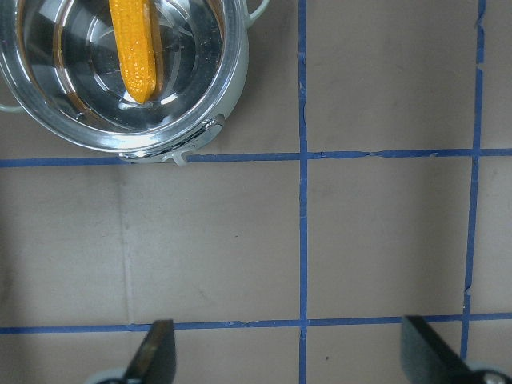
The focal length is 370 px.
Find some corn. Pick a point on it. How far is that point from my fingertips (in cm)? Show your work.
Where the fingertips would meet: pixel (285, 328), depth ~ 16.0 cm
Corn: pixel (130, 14), depth ~ 39.1 cm
Forward = object depth - fingertip depth = 39.1 - 16.0 = 23.1 cm
Right of the fingertips ~ -14.9 cm
Down from the fingertips ~ -24.6 cm
Distance = sqrt(forward**2 + right**2 + down**2) = sqrt(23.1**2 + (-14.9)**2 + (-24.6)**2) = 36.9 cm
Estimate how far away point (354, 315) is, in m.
0.529
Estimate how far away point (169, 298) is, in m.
0.521
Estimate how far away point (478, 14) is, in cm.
47.7
